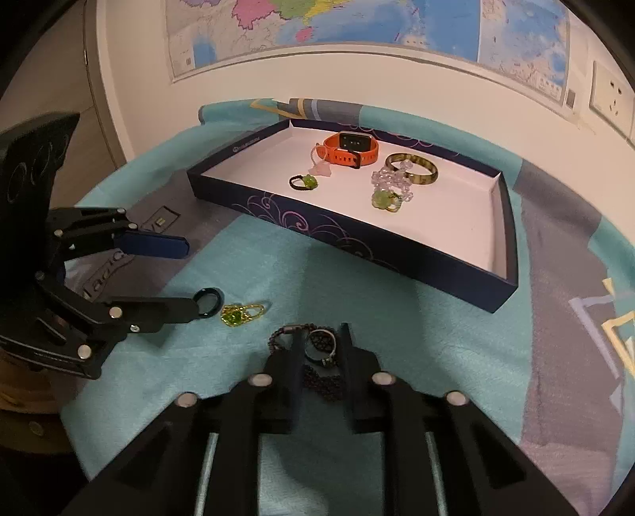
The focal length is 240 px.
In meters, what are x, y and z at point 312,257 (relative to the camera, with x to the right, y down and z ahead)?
(-0.004, -0.012, 0.169)

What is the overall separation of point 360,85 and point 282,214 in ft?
0.97

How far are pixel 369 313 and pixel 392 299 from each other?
0.059 feet

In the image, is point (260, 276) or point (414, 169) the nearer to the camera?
point (260, 276)

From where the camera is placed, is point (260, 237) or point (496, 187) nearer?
point (260, 237)

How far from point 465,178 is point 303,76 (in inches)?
12.84

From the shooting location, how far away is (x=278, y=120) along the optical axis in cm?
39.9

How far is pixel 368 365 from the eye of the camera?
9.0 centimetres

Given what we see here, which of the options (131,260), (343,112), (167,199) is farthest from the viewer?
(343,112)

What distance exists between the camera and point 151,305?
0.11 m

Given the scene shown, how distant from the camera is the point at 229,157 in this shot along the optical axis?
0.25m

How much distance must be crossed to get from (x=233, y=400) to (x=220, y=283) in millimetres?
105

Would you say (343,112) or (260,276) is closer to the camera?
(260,276)

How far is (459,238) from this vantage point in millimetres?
176

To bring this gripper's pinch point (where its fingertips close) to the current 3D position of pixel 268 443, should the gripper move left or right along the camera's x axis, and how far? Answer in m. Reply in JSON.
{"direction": "left", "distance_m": 0.025}

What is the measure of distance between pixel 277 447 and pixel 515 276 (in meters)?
0.16

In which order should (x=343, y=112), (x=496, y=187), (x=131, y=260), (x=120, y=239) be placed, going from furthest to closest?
(x=343, y=112) > (x=496, y=187) > (x=131, y=260) > (x=120, y=239)

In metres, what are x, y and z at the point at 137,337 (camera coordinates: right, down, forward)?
(-0.124, 0.043, 0.129)

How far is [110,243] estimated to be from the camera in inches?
4.90

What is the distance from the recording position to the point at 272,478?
0.271 ft

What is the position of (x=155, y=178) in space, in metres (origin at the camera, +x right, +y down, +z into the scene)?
(-0.239, -0.140, 0.278)

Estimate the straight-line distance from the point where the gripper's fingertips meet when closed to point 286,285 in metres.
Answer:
0.04

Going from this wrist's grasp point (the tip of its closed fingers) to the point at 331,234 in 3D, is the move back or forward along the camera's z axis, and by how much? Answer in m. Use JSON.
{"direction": "forward", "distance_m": 0.036}

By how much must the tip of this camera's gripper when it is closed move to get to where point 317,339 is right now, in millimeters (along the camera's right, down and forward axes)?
(-2, -1, 1)

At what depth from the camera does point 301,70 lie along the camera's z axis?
1.040 ft

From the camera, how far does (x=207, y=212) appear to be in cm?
21.0

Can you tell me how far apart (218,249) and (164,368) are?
0.10m
